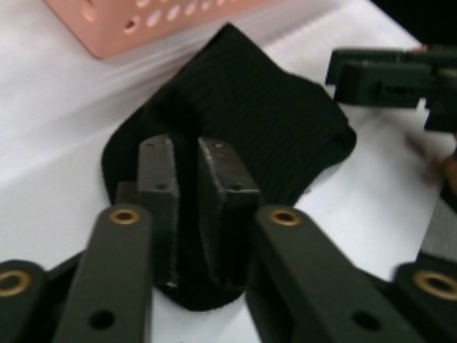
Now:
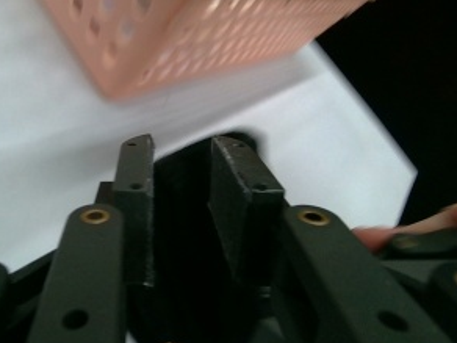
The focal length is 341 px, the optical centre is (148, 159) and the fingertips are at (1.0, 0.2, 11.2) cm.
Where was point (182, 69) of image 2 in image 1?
[173, 12]
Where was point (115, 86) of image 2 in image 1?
[101, 43]
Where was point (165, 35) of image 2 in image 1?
out of view
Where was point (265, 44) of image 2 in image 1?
out of view
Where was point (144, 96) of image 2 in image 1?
[138, 49]
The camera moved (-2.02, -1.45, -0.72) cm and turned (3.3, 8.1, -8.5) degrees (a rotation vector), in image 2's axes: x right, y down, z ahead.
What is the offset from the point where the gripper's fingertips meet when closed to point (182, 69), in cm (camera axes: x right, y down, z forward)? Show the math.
In image 1: (173, 12)
Lens distortion: small
With the camera's turn undone = (173, 12) rotated by (-3.3, -8.1, 8.5) degrees = (144, 37)
Parallax in x = 144 - 182 = -38 px
Pixels from centre = 144 - 148 = -4 px
Depth = (focal length × move right - pixels from centre × move ahead) / parallax = (341 × (-2.02) - (-4) × (-0.72)) / (-38) = (-688.82 - 2.88) / (-38) = -691.7 / (-38) = 18.2 cm
Right of the camera = (x - centre x) × depth / focal length = (182 - 148) × 18.2 / 341 = 1.8 cm
Down from the camera = (y - centre y) × depth / focal length = (69 - 159) × 18.2 / 341 = -4.8 cm
Offset = (right, down, depth) - fingertips = (1.8, -4.8, 18.2) - (1.0, 0.2, 11.2) = (0.8, -5.0, 7.0) cm
Is that point where the fingertips would close? no
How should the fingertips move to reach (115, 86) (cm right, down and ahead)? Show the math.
In image 1: (101, 43)
Lens distortion: small
With the camera's turn undone = (101, 43) rotated by (-3.3, -8.1, 8.5) degrees = (69, 52)
Parallax in x = 69 - 115 = -46 px
Pixels from centre = 69 - 148 = -79 px
Depth = (focal length × move right - pixels from centre × move ahead) / parallax = (341 × (-2.02) - (-79) × (-0.72)) / (-46) = (-688.82 - 56.88) / (-46) = -745.7 / (-46) = 16.2 cm
Right of the camera = (x - centre x) × depth / focal length = (115 - 148) × 16.2 / 341 = -1.6 cm
Down from the camera = (y - centre y) × depth / focal length = (86 - 159) × 16.2 / 341 = -3.5 cm
Offset = (right, down, depth) - fingertips = (-1.6, -3.5, 16.2) - (1.0, 0.2, 11.2) = (-2.6, -3.7, 5.0) cm
Is that point where the fingertips would close? no
